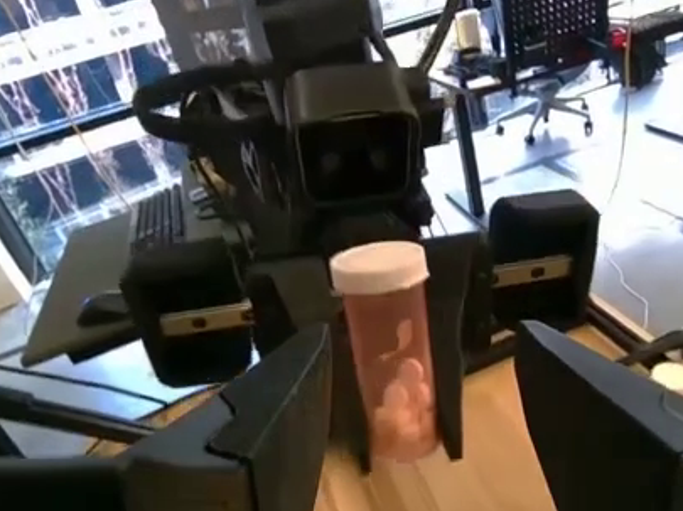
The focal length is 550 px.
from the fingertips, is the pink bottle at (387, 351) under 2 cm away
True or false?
False.
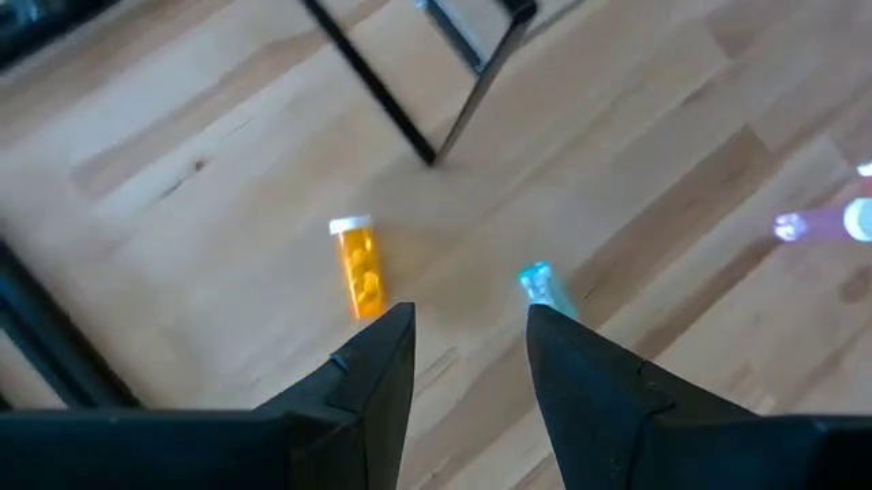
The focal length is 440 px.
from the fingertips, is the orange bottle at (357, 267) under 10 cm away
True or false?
False.
